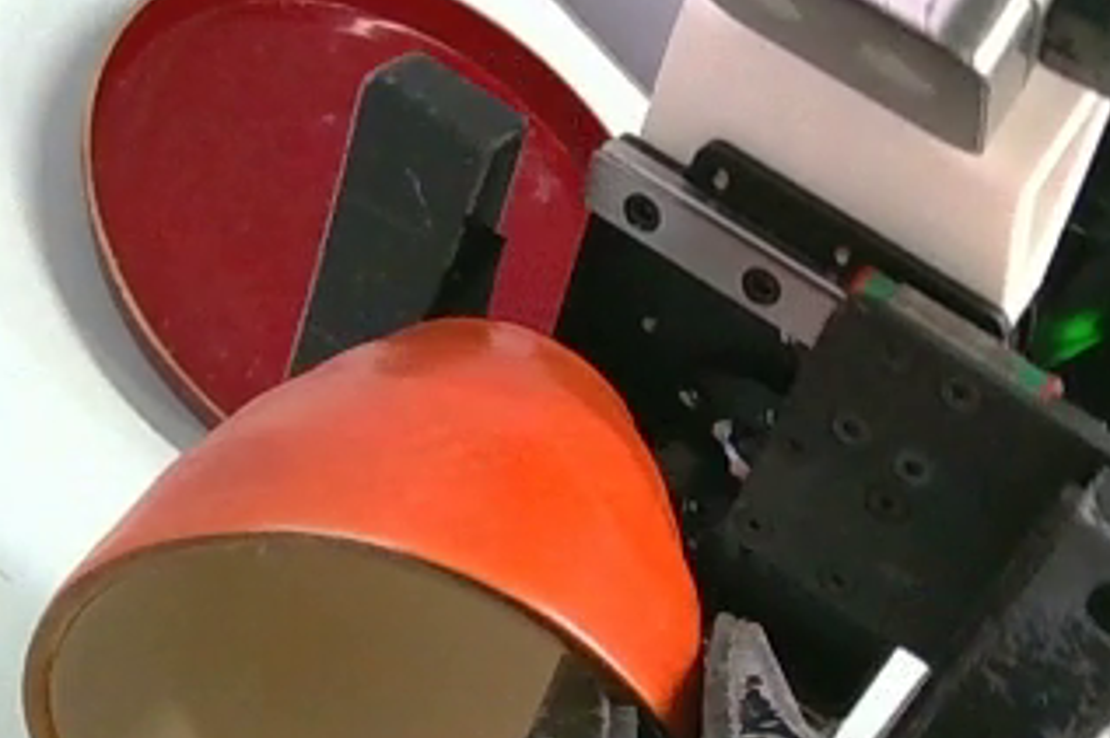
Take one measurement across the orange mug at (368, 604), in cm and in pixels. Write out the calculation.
True span: about 5.8 cm
Edge pixels: (68, 581), (700, 631)
Apparent span = sqrt((700 - 68)^2 + (631 - 581)^2) = 634 px
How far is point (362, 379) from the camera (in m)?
0.143
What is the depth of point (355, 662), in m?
0.159
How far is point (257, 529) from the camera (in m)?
0.117
